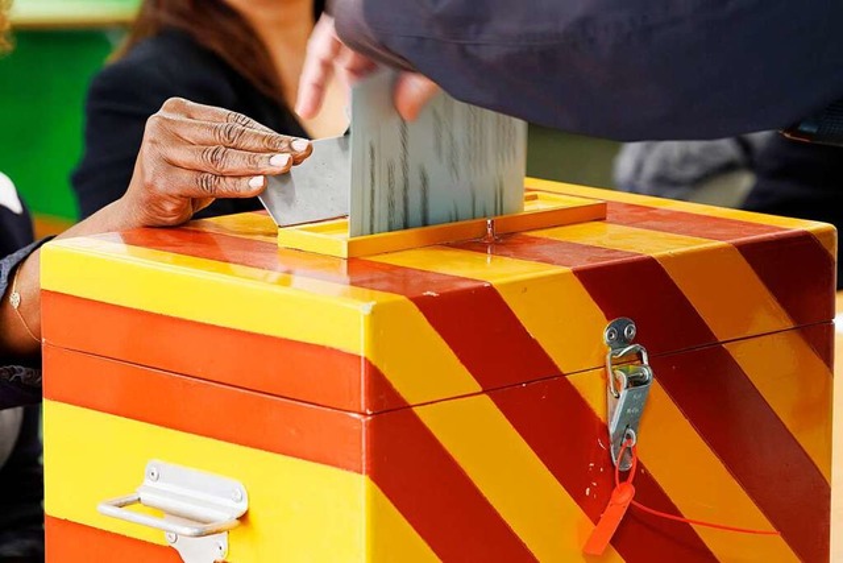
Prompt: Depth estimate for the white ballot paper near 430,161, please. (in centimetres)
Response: Somewhere near 202.8 cm.

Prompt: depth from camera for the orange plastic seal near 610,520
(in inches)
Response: Estimated at 77.9 in.

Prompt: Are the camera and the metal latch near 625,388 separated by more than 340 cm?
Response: nope

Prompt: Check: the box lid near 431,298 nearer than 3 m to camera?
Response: yep

